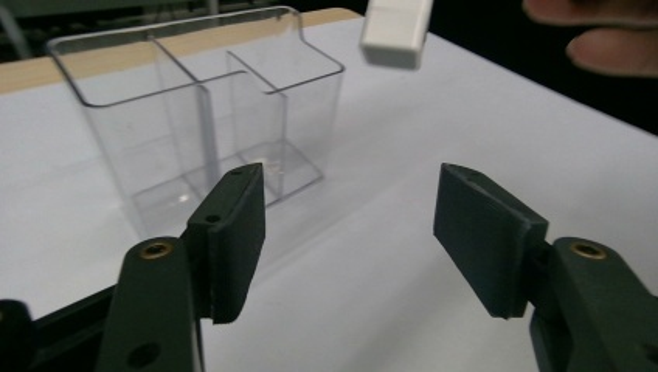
Q: Could you figure out which of the spot at 643,168 and the spot at 294,121 is farther away?
A: Of the spot at 643,168 and the spot at 294,121, the one farther from the camera is the spot at 643,168.
Q: Could you figure out which of the spot at 308,304 and the spot at 129,179 is farther away?
A: Of the spot at 308,304 and the spot at 129,179, the one farther from the camera is the spot at 308,304.
Q: Could you figure out which of the spot at 551,172 and the spot at 483,346 is farther away?
A: Of the spot at 551,172 and the spot at 483,346, the one farther from the camera is the spot at 551,172.
